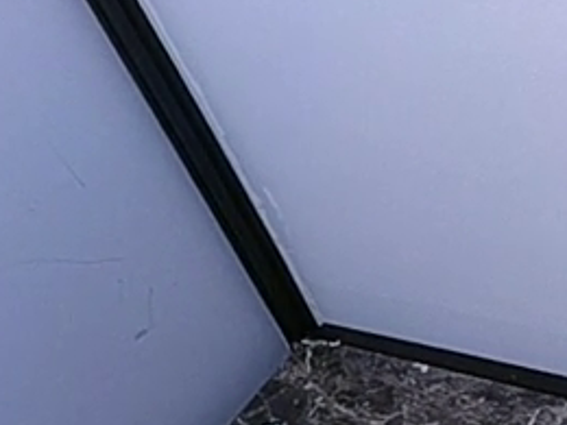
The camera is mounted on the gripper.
Between pixel column 417, row 144 and pixel column 145, row 38, the nearer to the camera turns out to be pixel column 417, row 144.
Pixel column 369, row 245 sits 67.4 centimeters from the camera.
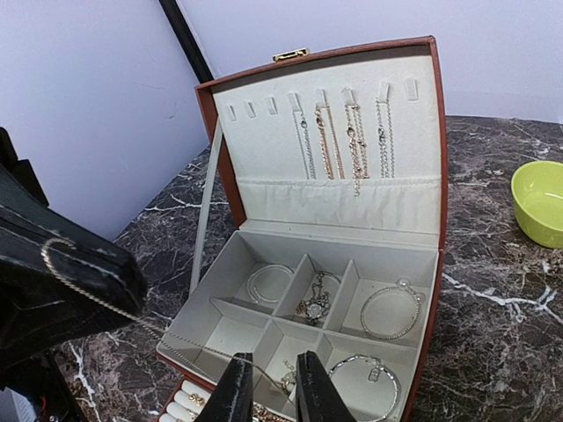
Between pixel column 214, row 95 and pixel column 153, row 272, the nearer to the camera turns out to be pixel column 214, row 95.
Pixel column 324, row 177 sits 28.5 centimeters from the camera.
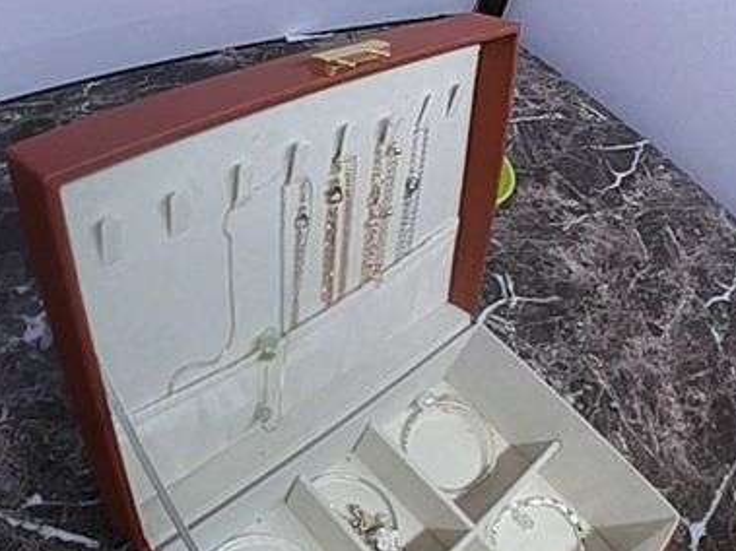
Between pixel column 257, row 293 and pixel column 402, row 361, the nearer to the camera turns out to be pixel column 257, row 293.
Pixel column 278, row 72 sits 21.1 centimeters from the camera.
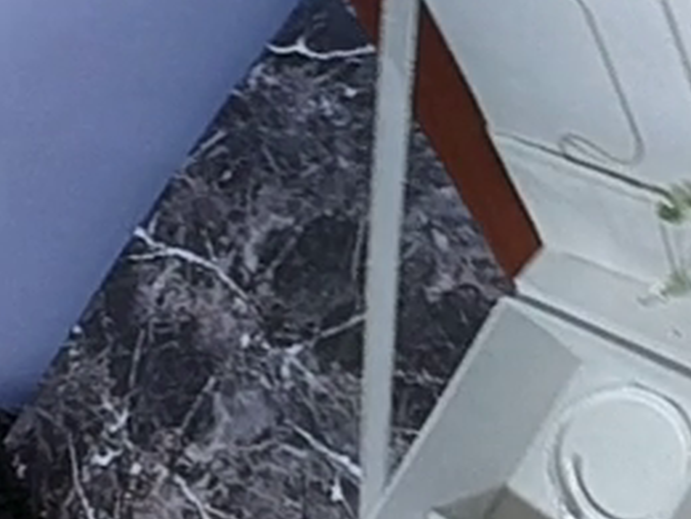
Between pixel column 280, row 187 and pixel column 179, row 163, the nearer to the camera turns out to be pixel column 280, row 187.
Pixel column 572, row 73 sits 22.8 centimeters from the camera.
